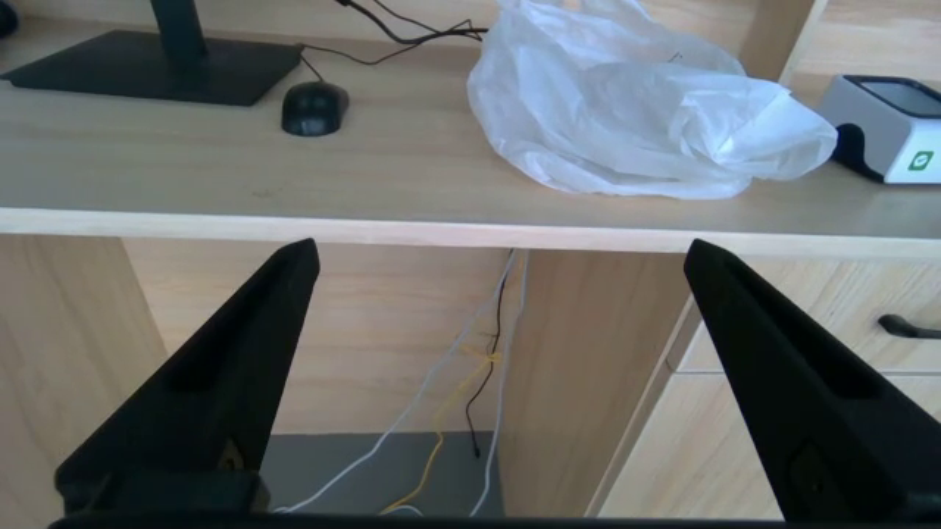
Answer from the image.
Question: Would a person carrying the white barcode scanner over to the black mouse have to move it toward the right or the left side of the photo?
Answer: left

Question: Assuming the camera doesn't move, which way should the white plastic shopping bag at [641, 105] be pushed sideways so it sits in the horizontal centre of the image?
Answer: left

Question: Relative to the camera, is the white barcode scanner closer or farther than the white plastic shopping bag at [641, 105]?
Answer: farther

Question: Is the black mouse narrow enough to fit between the fingers when they open to 3.3 inches? (yes/no)
Answer: Yes

